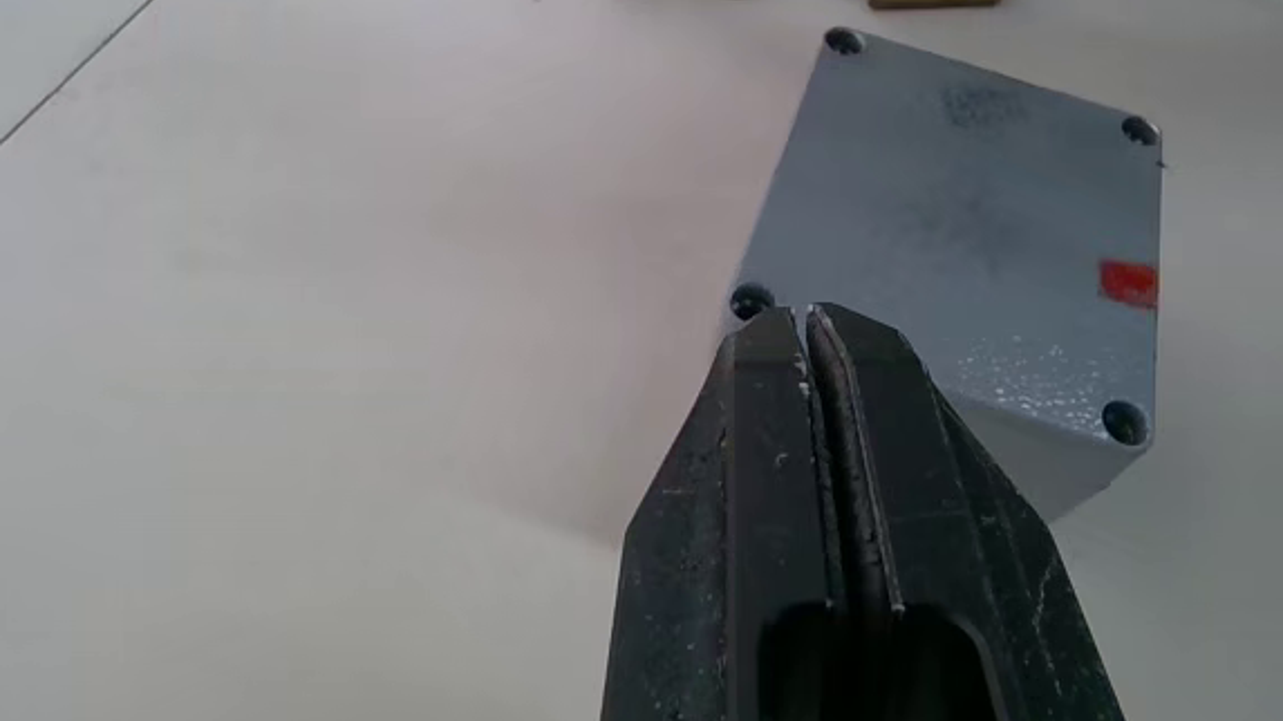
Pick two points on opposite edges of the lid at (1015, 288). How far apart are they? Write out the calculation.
Actual size ≈ 6.9 cm
Edges: (766, 195), (1156, 341)
Apparent size = √((1156 − 766)² + (341 − 195)²) = 416 px
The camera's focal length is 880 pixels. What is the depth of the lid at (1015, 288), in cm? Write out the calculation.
Depth = focal length × actual size / apparent size = 880 × 6.9 / 416 = 14.6 cm
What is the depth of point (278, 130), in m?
0.221
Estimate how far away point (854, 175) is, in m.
0.156
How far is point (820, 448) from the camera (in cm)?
7.0
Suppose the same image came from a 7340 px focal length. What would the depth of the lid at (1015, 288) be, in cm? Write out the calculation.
Depth = focal length × actual size / apparent size = 7340 × 6.9 / 416 = 121.7 cm
